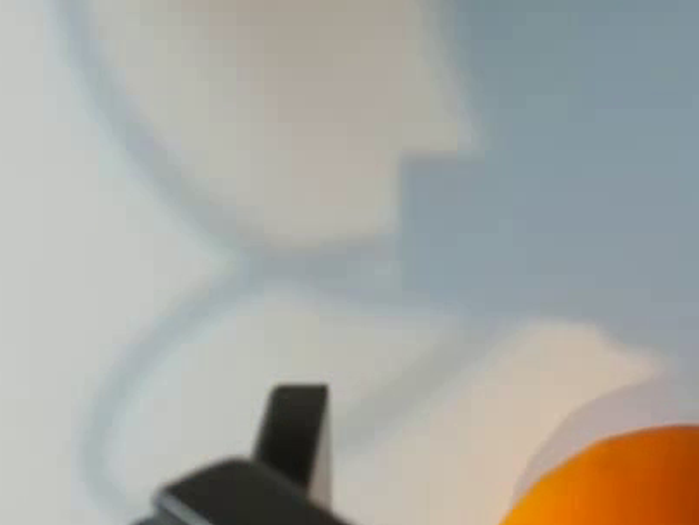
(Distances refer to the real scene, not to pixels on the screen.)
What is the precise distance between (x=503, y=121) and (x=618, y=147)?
2.2 cm

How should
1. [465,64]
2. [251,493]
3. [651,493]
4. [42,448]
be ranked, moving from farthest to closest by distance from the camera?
[42,448], [465,64], [651,493], [251,493]

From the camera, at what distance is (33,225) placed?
11.05 inches

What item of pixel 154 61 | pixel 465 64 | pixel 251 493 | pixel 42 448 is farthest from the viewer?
pixel 42 448

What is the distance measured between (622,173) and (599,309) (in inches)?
1.04

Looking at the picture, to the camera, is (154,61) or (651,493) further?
(154,61)

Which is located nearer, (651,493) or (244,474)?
(244,474)

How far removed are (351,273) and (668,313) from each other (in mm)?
63

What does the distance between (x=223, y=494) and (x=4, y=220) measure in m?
0.181

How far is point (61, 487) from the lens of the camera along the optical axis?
0.296 m

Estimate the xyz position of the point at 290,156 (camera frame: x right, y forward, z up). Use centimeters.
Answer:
(-1.1, 25.2, 2.1)

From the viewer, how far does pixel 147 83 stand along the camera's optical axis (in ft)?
0.854

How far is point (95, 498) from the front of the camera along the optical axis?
293 millimetres

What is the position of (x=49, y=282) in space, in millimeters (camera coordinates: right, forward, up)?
(-65, 283, -4)

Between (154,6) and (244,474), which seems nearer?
(244,474)

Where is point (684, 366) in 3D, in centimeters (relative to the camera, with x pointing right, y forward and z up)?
(6.2, 23.2, -1.9)

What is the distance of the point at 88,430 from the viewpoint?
28.9 cm

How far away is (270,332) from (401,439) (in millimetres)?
35

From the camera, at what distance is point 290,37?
24.5cm

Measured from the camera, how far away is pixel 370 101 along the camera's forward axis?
242 millimetres

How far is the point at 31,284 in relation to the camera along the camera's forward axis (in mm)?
285

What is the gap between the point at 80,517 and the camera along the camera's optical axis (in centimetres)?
29.6

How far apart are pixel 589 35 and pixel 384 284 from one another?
0.064 m
